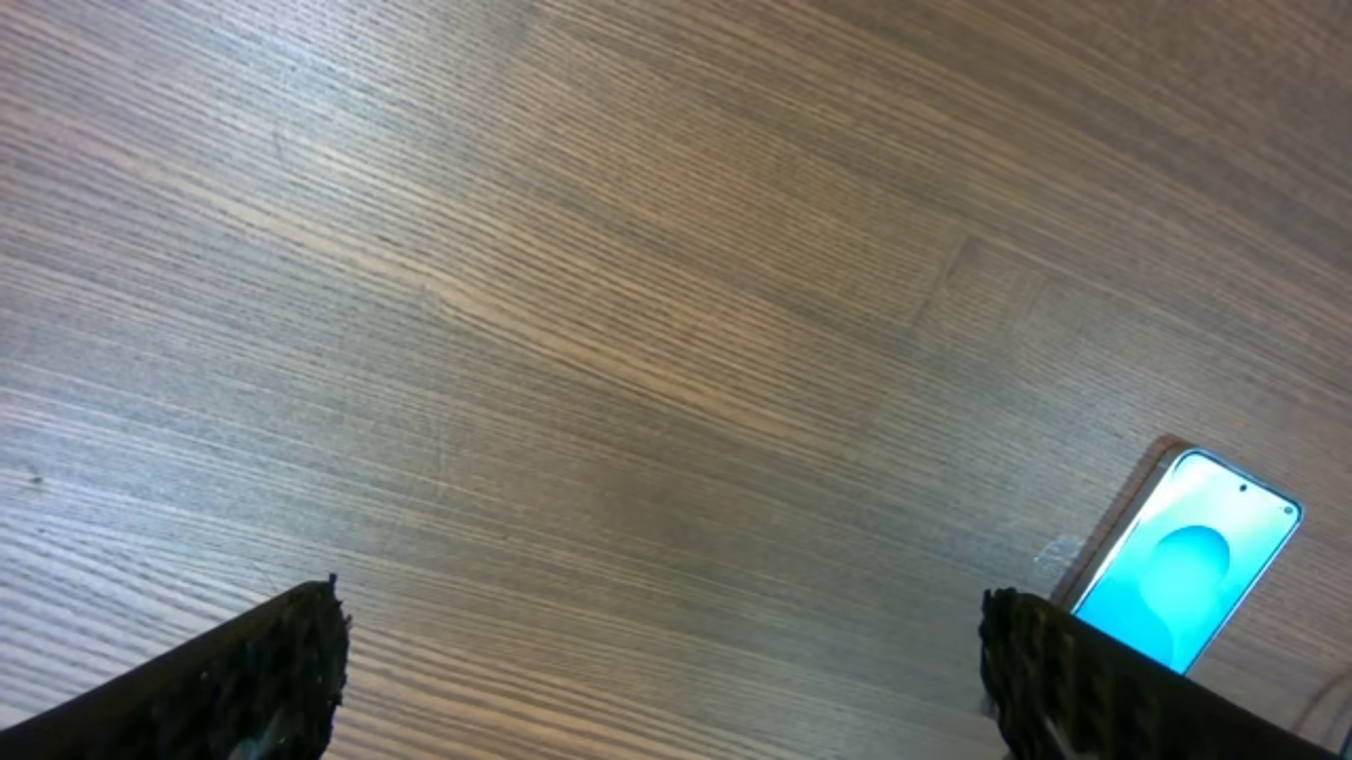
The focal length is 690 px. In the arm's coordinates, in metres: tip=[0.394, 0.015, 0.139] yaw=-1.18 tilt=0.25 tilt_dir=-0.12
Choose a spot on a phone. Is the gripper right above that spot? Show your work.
Phone: pixel (1209, 528)
Spot straight below the gripper: (621, 376)
Gap right in the image ≈ 0.242 m
Gap up in the image ≈ -0.068 m
Image right, in the arm's axes = (cos(yaw), sin(yaw)) = (cos(-1.18), sin(-1.18)) = (0.381, -0.925)
Image up, in the arm's axes = (-sin(yaw), cos(yaw)) = (0.925, 0.381)
Move = gap right × image right + gap up × image up = 0.242 × (0.381, -0.925) + (-0.068) × (0.925, 0.381) = (0.029, -0.250) m
New position = tip + move = (0.394, 0.015) + (0.029, -0.250) = (0.423, -0.235) m
Distance to move = √(0.029² + (-0.250)²) = 0.252 m
Lined up (within 0.02 m)? 0.252 ≥ 0.02, so no
